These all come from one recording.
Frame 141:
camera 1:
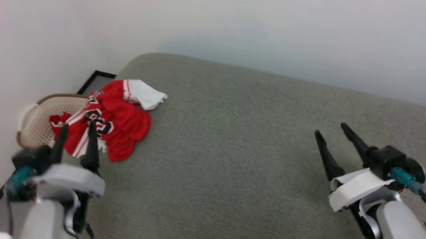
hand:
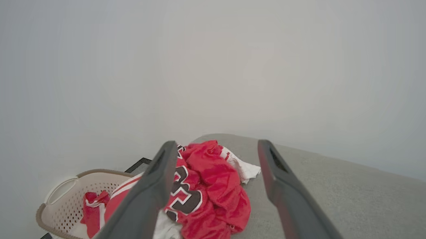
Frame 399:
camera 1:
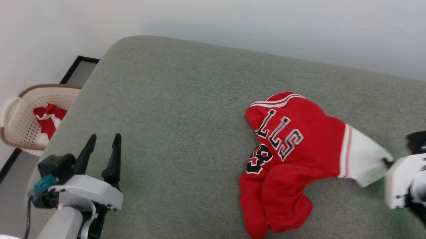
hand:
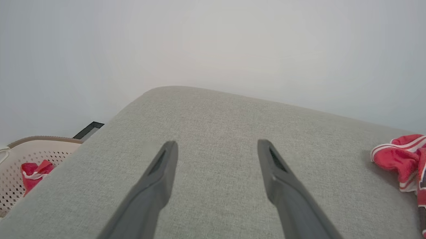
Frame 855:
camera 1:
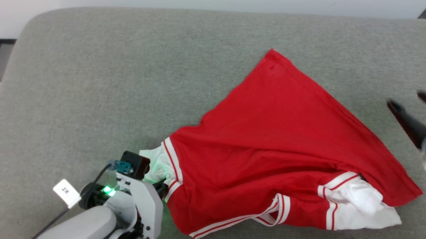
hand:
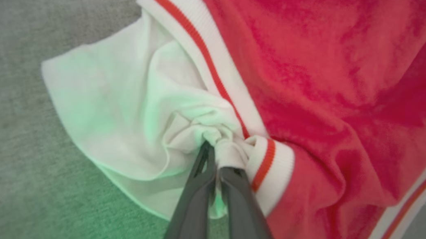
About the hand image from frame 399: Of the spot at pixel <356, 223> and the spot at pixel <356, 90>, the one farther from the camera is the spot at pixel <356, 90>.
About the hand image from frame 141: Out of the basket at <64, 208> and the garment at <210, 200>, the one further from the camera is the basket.
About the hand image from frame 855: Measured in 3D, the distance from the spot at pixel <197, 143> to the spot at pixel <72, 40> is 9 centimeters.
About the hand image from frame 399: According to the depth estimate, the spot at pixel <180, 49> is 59 centimeters from the camera.
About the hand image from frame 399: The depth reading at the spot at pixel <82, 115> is 83 centimeters.
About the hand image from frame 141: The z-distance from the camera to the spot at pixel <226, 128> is 74 centimeters.
